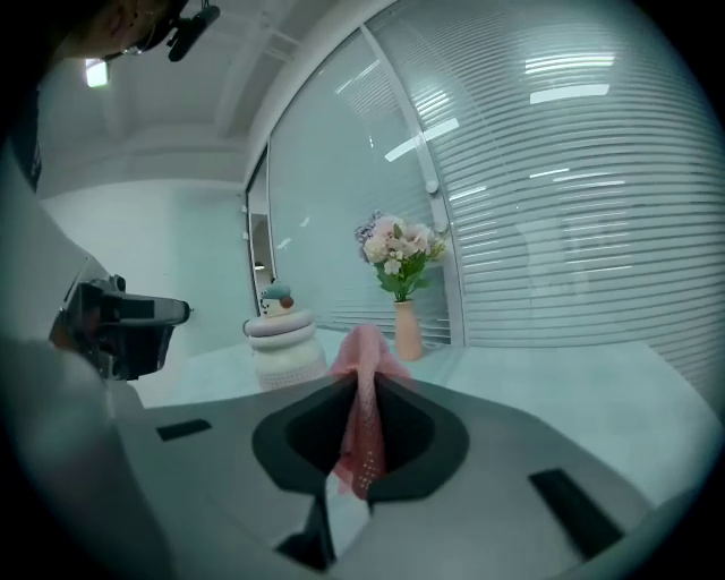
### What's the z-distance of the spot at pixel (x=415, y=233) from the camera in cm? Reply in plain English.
The range from the camera to the spot at pixel (x=415, y=233) is 26.9 centimeters.

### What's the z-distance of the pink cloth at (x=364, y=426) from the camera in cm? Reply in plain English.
The range from the camera to the pink cloth at (x=364, y=426) is 8.6 centimeters.

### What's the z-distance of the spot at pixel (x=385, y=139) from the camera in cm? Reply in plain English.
The range from the camera to the spot at pixel (x=385, y=139) is 42.8 centimeters.

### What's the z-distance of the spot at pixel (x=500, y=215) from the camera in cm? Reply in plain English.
The range from the camera to the spot at pixel (x=500, y=215) is 29.0 centimeters.

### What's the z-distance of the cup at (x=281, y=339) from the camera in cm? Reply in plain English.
The range from the camera to the cup at (x=281, y=339) is 13.2 centimeters.

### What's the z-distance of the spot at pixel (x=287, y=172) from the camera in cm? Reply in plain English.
The range from the camera to the spot at pixel (x=287, y=172) is 87.9 centimeters.

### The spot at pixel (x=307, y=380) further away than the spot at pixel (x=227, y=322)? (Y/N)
N.

